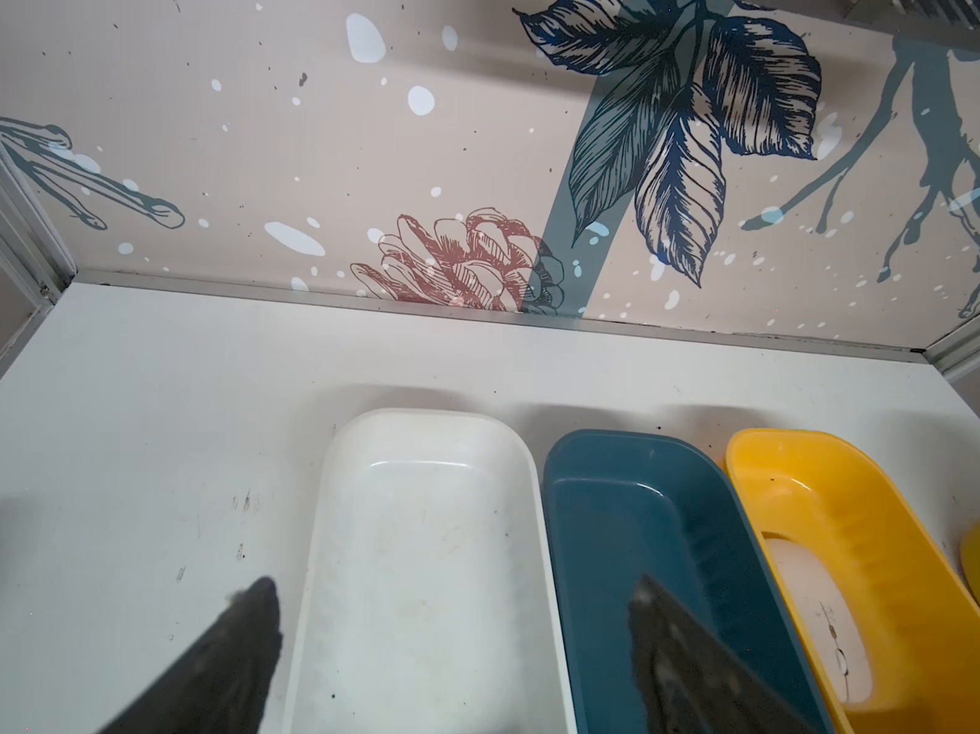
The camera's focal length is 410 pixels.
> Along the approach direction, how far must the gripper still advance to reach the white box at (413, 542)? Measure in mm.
About 178 mm.
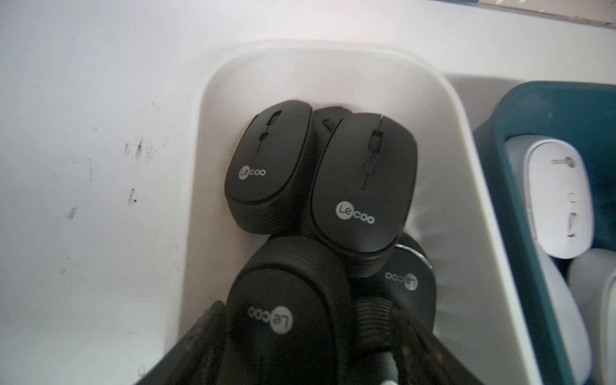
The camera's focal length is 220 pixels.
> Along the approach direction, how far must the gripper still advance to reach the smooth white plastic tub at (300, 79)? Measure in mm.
About 113 mm.
